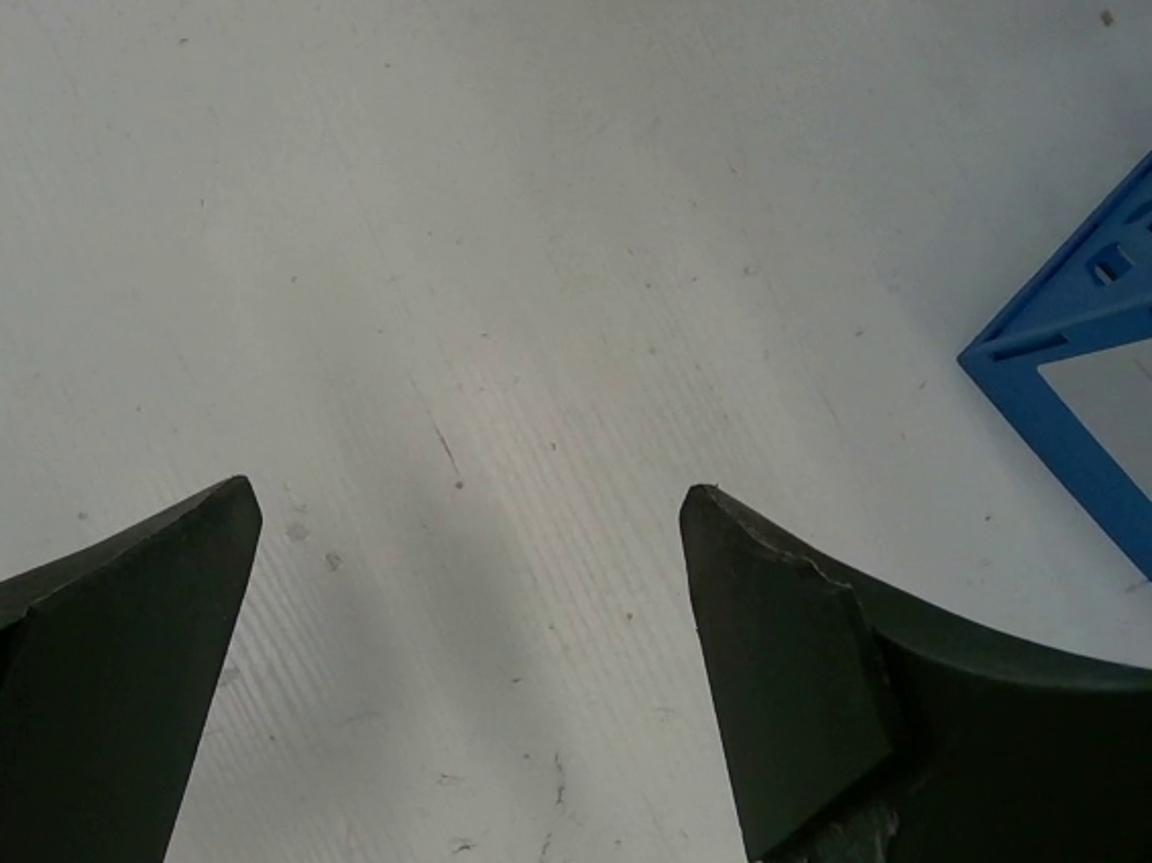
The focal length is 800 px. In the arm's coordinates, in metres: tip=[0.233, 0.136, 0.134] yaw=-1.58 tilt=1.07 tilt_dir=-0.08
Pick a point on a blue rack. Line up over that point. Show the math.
Blue rack: at (1085, 306)
Where the gripper would land: (433, 528)
Gap right in the image ≈ 0.206 m
Gap up in the image ≈ 0.072 m
Image right, in the arm's axes = (cos(yaw), sin(yaw)) = (cos(-1.58), sin(-1.58)) = (-0.009, -1.000)
Image up, in the arm's axes = (-sin(yaw), cos(yaw)) = (1.000, -0.009)
Move = gap right × image right + gap up × image up = 0.206 × (-0.009, -1.000) + 0.072 × (1.000, -0.009) = (0.070, -0.207) m
New position = tip + move = (0.233, 0.136) + (0.070, -0.207) = (0.303, -0.071) m
Length of the move = √(0.070² + (-0.207)²) = 0.219 m
Lined up before the move (within 0.02 m)? 0.219 ≥ 0.02, so no
